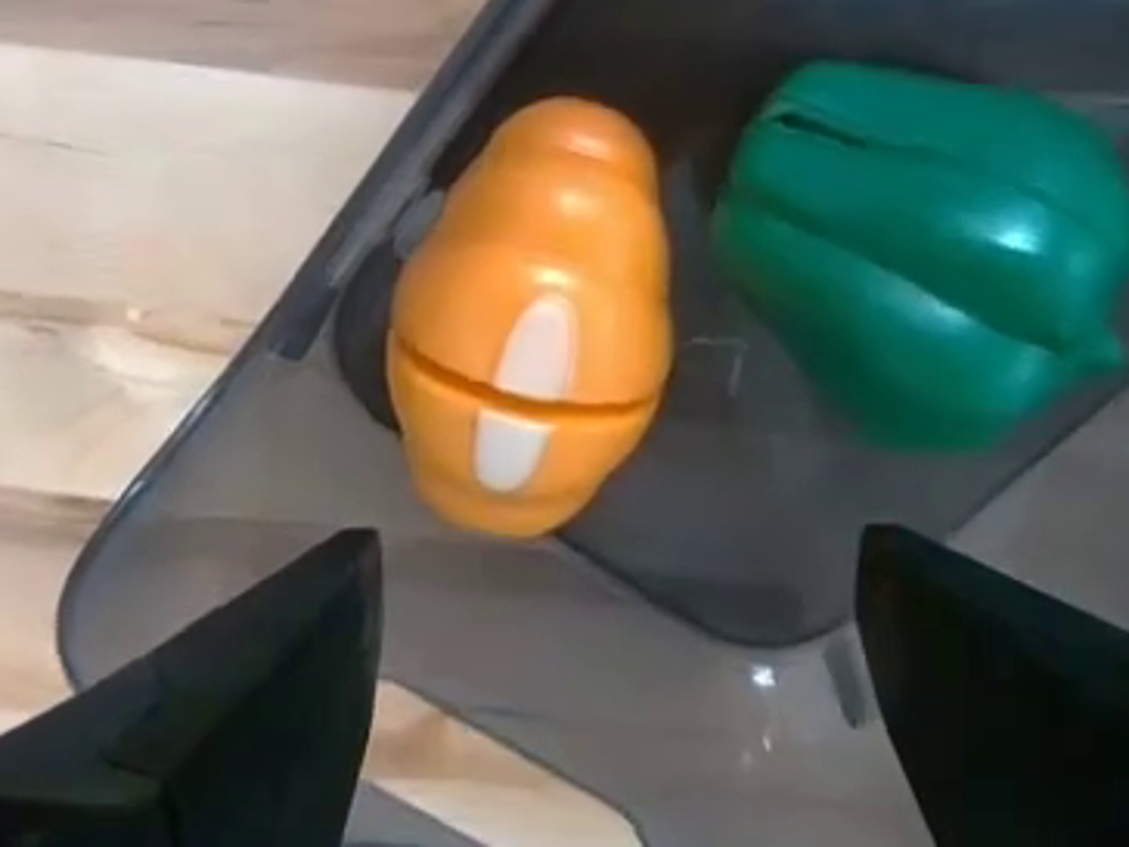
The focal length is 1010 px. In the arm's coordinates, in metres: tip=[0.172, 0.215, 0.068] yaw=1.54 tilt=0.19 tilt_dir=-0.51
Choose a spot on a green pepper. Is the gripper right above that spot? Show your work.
Green pepper: at (928, 246)
Spot straight below the gripper: (636, 374)
Error right in the picture: about 0.035 m
Error up in the picture: about 0.025 m
Picture right, in the arm's axes = (cos(yaw), sin(yaw)) = (cos(1.54), sin(1.54)) = (0.031, 1.000)
Picture up, in the arm's axes = (-sin(yaw), cos(yaw)) = (-1.000, 0.031)
Move = error right * picture right + error up * picture up = 0.035 * (0.031, 1.000) + 0.025 * (-1.000, 0.031) = (-0.024, 0.036) m
New position = tip + move = (0.172, 0.215) + (-0.024, 0.036) = (0.148, 0.251) m
Length of the move = sqrt((-0.024)^2 + 0.036^2) = 0.043 m
Lined up (within 0.02 m)? 0.043 >= 0.02, so no
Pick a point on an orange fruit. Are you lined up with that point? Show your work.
Orange fruit: at (525, 318)
Spot straight below the gripper: (636, 374)
Error right in the picture: about -0.015 m
Error up in the picture: about 0.010 m
Picture right, in the arm's axes = (cos(yaw), sin(yaw)) = (cos(1.54), sin(1.54)) = (0.031, 1.000)
Picture up, in the arm's axes = (-sin(yaw), cos(yaw)) = (-1.000, 0.031)
Move = error right * picture right + error up * picture up = -0.015 * (0.031, 1.000) + 0.010 * (-1.000, 0.031) = (-0.010, -0.015) m
New position = tip + move = (0.172, 0.215) + (-0.010, -0.015) = (0.162, 0.200) m
Length of the move = sqrt((-0.010)^2 + (-0.015)^2) = 0.018 m
Lined up (within 0.02 m)? 0.018 < 0.02, so yes
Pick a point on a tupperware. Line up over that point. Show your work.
Tupperware: at (240, 470)
Spot straight below the gripper: (636, 374)
Error right in the picture: about -0.076 m
Error up in the picture: about -0.041 m
Picture right, in the arm's axes = (cos(yaw), sin(yaw)) = (cos(1.54), sin(1.54)) = (0.031, 1.000)
Picture up, in the arm's axes = (-sin(yaw), cos(yaw)) = (-1.000, 0.031)
Move = error right * picture right + error up * picture up = -0.076 * (0.031, 1.000) + (-0.041) * (-1.000, 0.031) = (0.039, -0.077) m
New position = tip + move = (0.172, 0.215) + (0.039, -0.077) = (0.211, 0.138) m
Length of the move = sqrt(0.039^2 + (-0.077)^2) = 0.086 m
Lined up before moving (within 0.02 m)? 0.086 >= 0.02, so no
